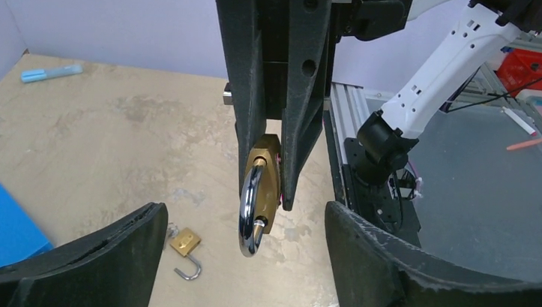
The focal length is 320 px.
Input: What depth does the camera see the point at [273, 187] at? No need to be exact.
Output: About 17 centimetres.
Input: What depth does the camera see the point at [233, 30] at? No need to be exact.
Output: About 18 centimetres.
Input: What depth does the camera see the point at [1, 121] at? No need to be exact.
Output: About 59 centimetres.
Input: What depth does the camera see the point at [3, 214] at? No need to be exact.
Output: About 46 centimetres.
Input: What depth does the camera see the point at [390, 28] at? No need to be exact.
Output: About 28 centimetres.
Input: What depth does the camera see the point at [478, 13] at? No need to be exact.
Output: About 41 centimetres.
